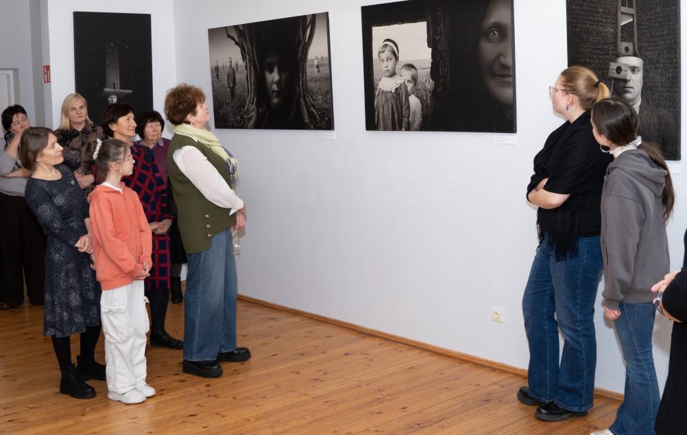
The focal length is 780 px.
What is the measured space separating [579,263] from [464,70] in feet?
5.02

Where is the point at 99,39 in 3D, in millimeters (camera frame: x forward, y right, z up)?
(7305, -2294, 1670)

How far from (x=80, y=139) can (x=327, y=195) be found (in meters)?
1.99

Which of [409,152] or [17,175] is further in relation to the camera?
[17,175]

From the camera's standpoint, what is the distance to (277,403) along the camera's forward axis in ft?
14.7

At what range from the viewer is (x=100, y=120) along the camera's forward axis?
7.37m

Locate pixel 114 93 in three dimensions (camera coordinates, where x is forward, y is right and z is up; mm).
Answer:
(7414, -2179, 1179)

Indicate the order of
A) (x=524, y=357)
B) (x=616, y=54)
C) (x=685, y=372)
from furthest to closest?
(x=524, y=357)
(x=616, y=54)
(x=685, y=372)

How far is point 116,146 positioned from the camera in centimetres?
441

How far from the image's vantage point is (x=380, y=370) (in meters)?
4.99

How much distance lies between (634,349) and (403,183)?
2248 mm

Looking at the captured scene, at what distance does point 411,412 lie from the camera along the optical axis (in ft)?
14.0

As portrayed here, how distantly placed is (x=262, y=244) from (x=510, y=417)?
329 centimetres

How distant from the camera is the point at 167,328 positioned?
20.2 ft

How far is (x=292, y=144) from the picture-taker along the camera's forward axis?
6.43m

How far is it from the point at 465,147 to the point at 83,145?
9.94 feet

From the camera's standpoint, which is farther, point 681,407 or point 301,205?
point 301,205

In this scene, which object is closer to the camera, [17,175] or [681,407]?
[681,407]

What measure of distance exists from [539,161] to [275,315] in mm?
3180

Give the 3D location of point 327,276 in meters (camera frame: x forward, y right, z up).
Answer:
(6.23, -0.13, -0.47)

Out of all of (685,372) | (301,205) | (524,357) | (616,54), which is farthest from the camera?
(301,205)

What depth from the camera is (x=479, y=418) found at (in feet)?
13.6

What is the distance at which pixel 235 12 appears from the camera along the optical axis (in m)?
6.82
